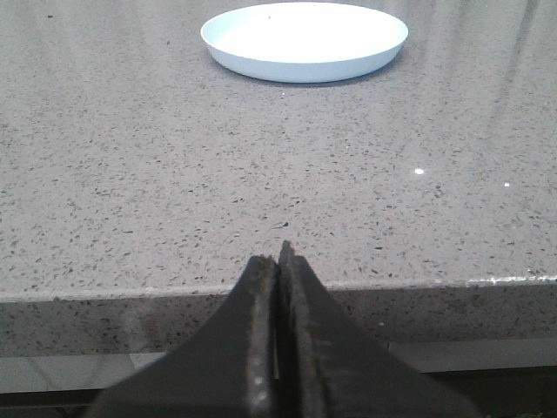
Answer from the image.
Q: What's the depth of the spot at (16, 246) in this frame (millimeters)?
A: 192 mm
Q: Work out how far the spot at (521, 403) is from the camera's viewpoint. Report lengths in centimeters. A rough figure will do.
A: 19 cm
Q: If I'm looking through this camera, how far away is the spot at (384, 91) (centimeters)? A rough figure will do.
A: 32 cm
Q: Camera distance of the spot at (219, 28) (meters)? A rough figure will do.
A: 0.42 m
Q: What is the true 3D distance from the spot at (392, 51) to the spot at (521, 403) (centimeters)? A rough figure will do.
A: 26 cm
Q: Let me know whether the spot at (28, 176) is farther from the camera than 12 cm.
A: Yes
